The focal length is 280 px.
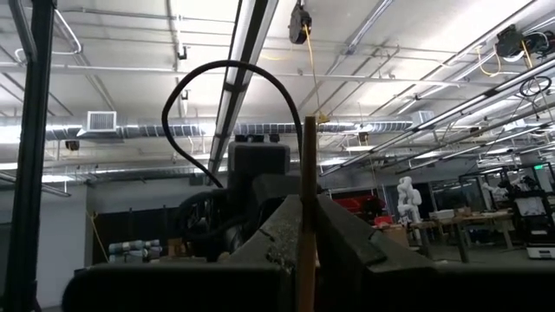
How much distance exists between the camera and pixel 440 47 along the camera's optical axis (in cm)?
319.2

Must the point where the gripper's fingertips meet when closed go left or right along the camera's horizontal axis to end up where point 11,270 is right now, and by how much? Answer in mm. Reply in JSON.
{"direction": "left", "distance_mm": 532}

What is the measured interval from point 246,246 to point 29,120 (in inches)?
30.85

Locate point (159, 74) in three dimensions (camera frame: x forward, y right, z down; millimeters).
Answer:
(2956, -1268, -874)

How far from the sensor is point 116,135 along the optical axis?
343.4 centimetres

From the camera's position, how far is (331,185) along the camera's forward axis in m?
4.961

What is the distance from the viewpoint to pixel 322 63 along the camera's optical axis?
3.240 metres

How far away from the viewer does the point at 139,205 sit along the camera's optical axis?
447.4 centimetres

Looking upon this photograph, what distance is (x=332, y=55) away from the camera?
313.1 centimetres

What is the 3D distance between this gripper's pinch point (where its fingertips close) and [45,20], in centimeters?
88.1

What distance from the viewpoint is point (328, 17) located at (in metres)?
2.596

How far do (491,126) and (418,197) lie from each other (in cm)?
252.4

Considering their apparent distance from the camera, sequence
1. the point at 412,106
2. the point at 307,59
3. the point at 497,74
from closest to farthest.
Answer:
1. the point at 307,59
2. the point at 497,74
3. the point at 412,106

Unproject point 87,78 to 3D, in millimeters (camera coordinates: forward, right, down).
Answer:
(2959, -2041, -843)

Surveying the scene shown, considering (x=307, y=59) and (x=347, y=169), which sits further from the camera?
(x=347, y=169)

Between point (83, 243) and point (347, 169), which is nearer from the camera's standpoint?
point (83, 243)

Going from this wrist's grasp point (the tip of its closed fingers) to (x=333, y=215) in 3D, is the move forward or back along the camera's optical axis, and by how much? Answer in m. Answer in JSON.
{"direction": "back", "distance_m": 0.024}

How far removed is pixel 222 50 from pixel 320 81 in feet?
4.374

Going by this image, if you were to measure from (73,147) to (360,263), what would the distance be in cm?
468.3

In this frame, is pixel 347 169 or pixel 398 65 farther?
pixel 347 169

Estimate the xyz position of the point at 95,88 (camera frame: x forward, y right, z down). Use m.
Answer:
(3.131, -2.060, -0.774)

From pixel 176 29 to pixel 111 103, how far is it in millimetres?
1544

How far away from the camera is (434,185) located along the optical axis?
489.9 cm

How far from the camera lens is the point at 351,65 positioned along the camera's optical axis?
10.956ft

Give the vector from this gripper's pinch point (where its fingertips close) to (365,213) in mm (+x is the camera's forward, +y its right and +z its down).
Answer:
(3985, 1248, 797)

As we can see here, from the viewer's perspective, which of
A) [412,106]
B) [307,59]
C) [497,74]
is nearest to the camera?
[307,59]

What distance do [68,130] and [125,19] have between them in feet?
5.788
